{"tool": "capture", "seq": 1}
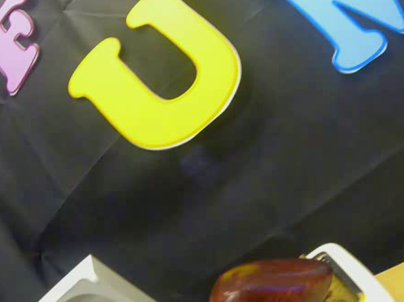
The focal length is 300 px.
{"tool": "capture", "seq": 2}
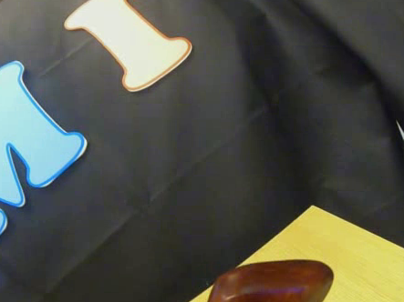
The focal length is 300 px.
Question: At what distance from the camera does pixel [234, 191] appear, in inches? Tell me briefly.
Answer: It's roughly 22.8 in from the lens.

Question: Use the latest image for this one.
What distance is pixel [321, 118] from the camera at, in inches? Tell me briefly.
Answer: Roughly 23.1 in from the viewpoint.

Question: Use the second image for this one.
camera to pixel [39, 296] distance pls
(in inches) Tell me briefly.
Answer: 18.9 in or so.

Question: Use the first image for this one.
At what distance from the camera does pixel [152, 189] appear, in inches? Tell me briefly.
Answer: Around 23.4 in.

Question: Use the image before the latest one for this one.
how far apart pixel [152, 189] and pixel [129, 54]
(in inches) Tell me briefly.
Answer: Roughly 12.5 in in a straight line.

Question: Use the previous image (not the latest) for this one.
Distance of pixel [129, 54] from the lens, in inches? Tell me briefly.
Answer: It's about 21.6 in away.

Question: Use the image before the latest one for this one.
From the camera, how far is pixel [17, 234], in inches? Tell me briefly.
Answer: Close to 27.4 in.

